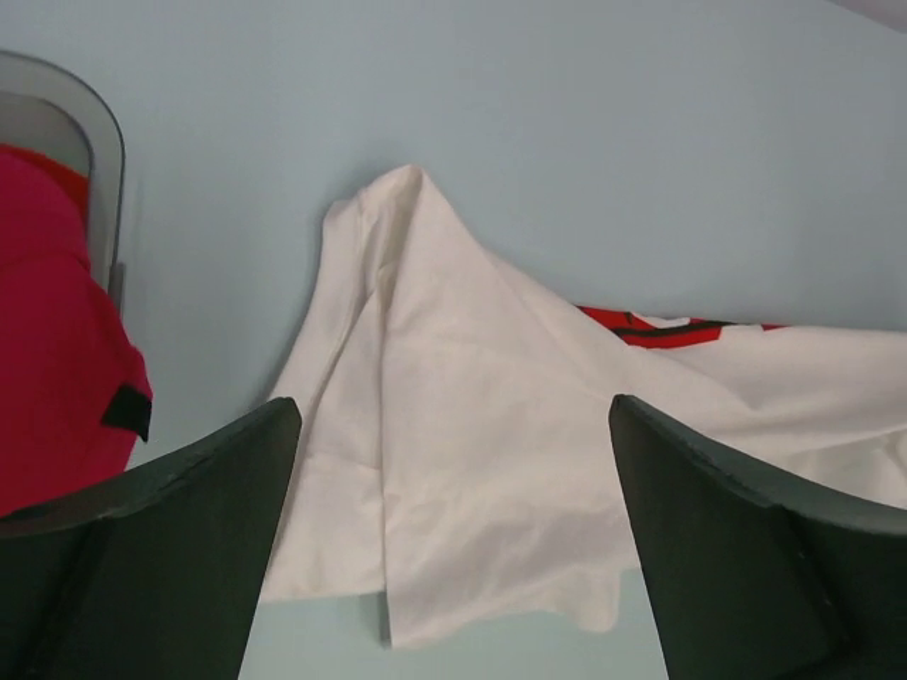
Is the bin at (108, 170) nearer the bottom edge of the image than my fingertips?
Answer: no
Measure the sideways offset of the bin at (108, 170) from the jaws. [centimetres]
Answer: 15.2 to the left
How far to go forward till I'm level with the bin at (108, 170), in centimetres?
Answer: 13.1
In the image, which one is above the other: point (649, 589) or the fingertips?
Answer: the fingertips
